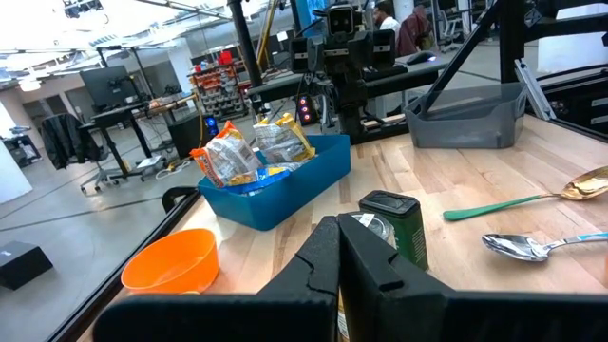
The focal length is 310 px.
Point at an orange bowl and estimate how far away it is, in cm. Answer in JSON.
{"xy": [191, 269], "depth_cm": 35.7}
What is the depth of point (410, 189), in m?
0.479
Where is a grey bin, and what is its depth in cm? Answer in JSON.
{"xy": [476, 120], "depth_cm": 52.7}
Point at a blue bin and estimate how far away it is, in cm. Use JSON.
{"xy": [260, 210], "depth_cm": 46.6}
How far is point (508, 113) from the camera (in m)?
0.498
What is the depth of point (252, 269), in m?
0.399
